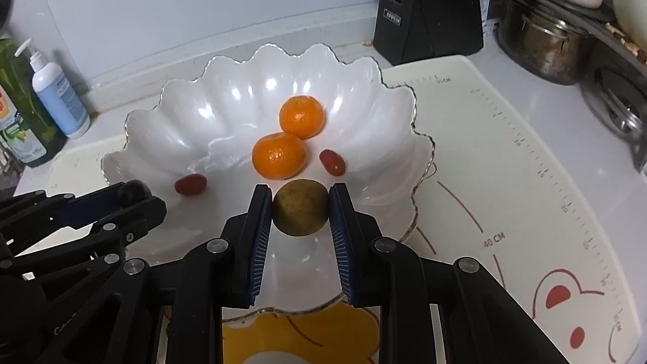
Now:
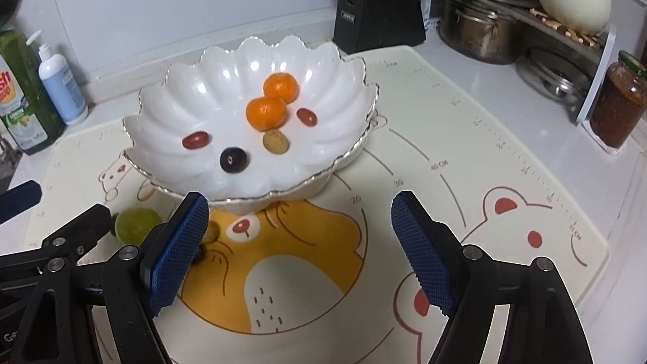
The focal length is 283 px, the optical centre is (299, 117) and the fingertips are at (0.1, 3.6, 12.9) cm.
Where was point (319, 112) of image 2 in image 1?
[349, 157]
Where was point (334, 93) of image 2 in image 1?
[370, 133]
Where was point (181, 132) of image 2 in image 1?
[175, 172]
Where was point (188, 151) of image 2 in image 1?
[181, 198]
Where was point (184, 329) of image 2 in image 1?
out of view
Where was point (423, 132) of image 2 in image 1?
[479, 188]
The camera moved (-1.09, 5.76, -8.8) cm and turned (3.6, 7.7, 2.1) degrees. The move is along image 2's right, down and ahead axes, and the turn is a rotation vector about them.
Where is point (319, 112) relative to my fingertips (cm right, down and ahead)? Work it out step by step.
In image 1: (349, 157)
Lens distortion: small
With the camera's turn undone = (349, 157) rotated by (-3.6, -7.7, -2.1) degrees = (313, 173)
Shift in y = 173 − 112 = 61 px
Pixels from centre = 173 − 117 = 56 px
Depth = (focal length × move down − pixels from centre × move ahead) ÷ shift = (283 × 5.76 − 56 × (-8.8)) ÷ 61 = (1630.08 − (-492.8)) ÷ 61 = 2122.88 ÷ 61 = 34.8 cm
Right of the camera = (x − centre x) × depth ÷ focal length = (319 − 299) × 34.8 ÷ 283 = 2.5 cm
Down from the camera = (y − centre y) × depth ÷ focal length = (112 − 117) × 34.8 ÷ 283 = -0.6 cm
Offset = (right, down, depth) − fingertips = (2.5, -0.6, 34.8) − (0.1, 3.6, 12.9) = (2.4, -4.2, 21.9) cm
If I closed now, would that point be between the fingertips? no
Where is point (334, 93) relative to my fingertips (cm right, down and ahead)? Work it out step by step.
In image 1: (370, 133)
Lens distortion: small
With the camera's turn undone = (370, 133) rotated by (-3.6, -7.7, -2.1) degrees = (332, 148)
Shift in y = 148 − 93 = 55 px
Pixels from centre = 148 − 117 = 31 px
Depth = (focal length × move down − pixels from centre × move ahead) ÷ shift = (283 × 5.76 − 31 × (-8.8)) ÷ 55 = (1630.08 − (-272.8)) ÷ 55 = 1902.88 ÷ 55 = 34.6 cm
Right of the camera = (x − centre x) × depth ÷ focal length = (334 − 299) × 34.6 ÷ 283 = 4.3 cm
Down from the camera = (y − centre y) × depth ÷ focal length = (93 − 117) × 34.6 ÷ 283 = -2.9 cm
Offset = (right, down, depth) − fingertips = (4.3, -2.9, 34.6) − (0.1, 3.6, 12.9) = (4.2, -6.5, 21.7) cm
If I closed now, would that point be between the fingertips? no
